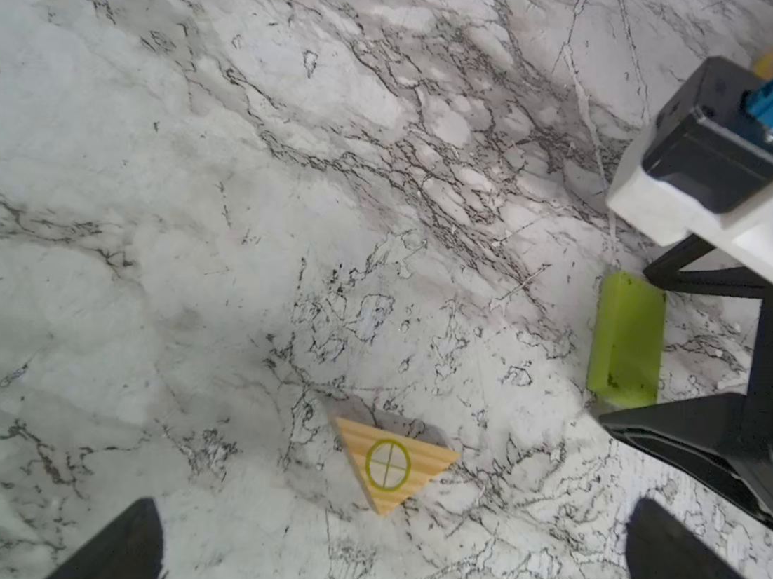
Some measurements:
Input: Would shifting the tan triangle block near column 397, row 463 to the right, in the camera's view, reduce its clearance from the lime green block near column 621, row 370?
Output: Yes
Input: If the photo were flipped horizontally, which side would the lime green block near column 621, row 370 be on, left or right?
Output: Left
